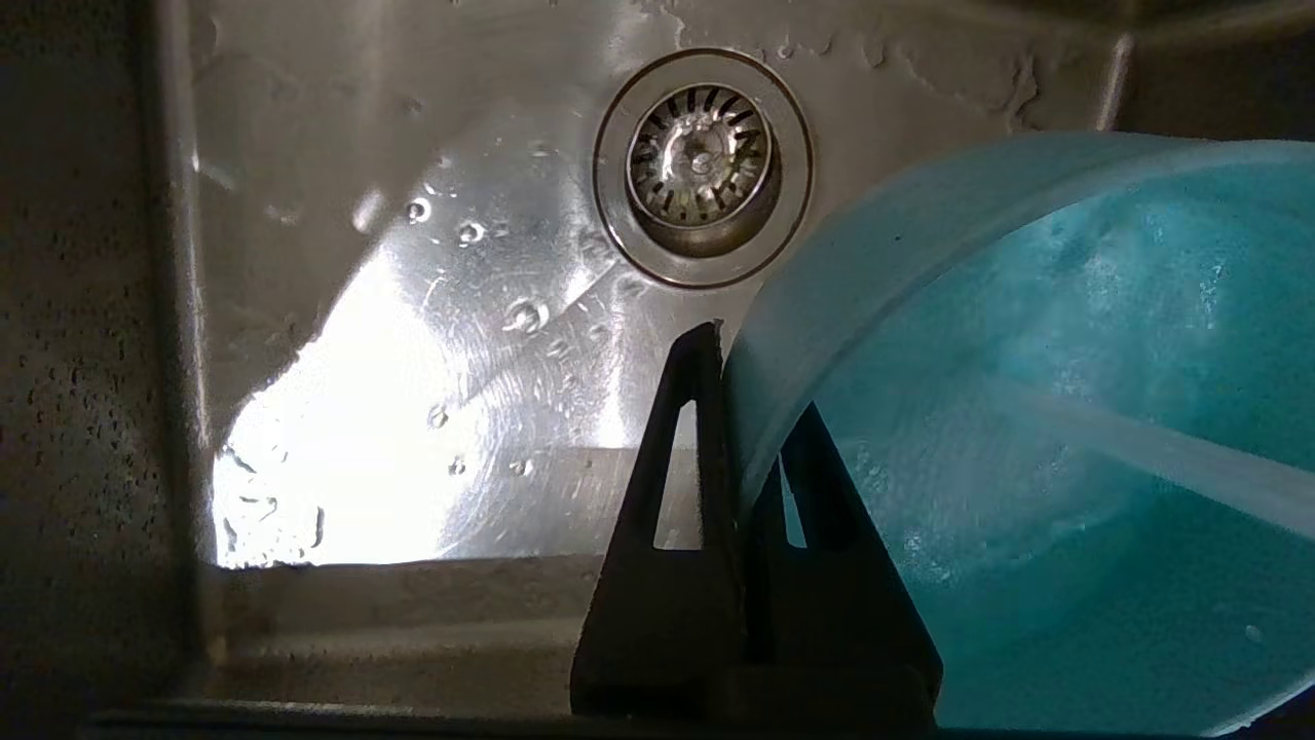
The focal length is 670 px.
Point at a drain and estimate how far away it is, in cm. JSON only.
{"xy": [705, 160], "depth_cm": 32.7}
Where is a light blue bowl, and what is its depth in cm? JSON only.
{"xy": [1075, 268], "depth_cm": 14.0}
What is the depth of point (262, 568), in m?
0.33
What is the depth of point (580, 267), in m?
0.33
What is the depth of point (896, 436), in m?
0.16
